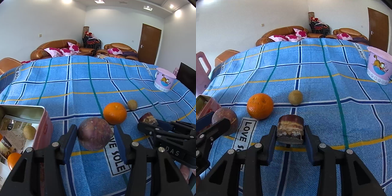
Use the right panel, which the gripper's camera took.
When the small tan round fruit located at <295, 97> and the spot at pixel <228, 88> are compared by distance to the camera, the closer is the small tan round fruit located at <295, 97>.
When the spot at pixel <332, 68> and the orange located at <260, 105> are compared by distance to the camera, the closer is the orange located at <260, 105>.
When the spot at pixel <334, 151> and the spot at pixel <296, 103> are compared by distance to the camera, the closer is the spot at pixel <334, 151>.
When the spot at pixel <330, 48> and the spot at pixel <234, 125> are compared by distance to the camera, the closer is the spot at pixel <234, 125>.
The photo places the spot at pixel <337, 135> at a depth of 4.3 in.
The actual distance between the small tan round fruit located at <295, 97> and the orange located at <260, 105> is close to 2.3 in.
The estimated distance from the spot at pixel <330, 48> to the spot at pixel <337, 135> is 11.0 in.
